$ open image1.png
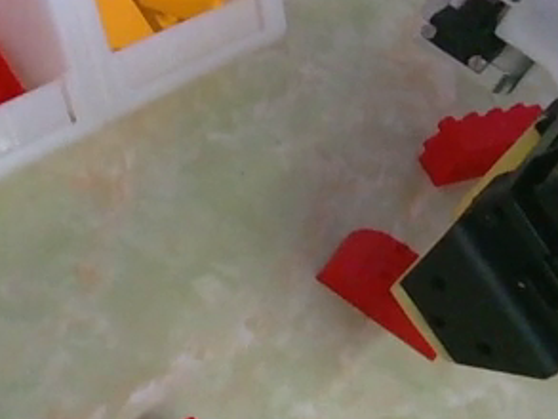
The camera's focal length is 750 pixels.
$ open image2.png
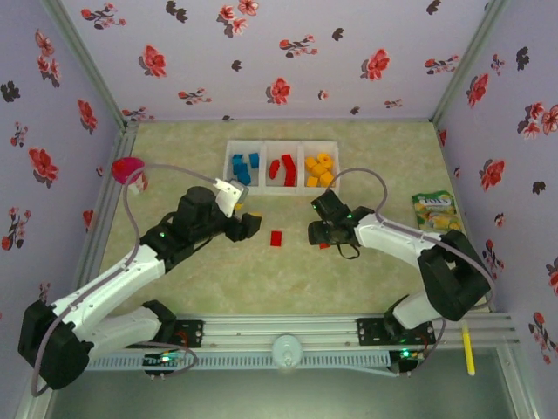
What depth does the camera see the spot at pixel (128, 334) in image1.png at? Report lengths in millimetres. Depth: 312 mm.
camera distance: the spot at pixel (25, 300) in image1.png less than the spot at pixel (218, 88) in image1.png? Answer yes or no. yes
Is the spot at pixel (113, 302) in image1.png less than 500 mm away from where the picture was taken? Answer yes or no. yes
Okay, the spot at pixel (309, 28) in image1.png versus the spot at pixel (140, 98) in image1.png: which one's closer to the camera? the spot at pixel (140, 98) in image1.png
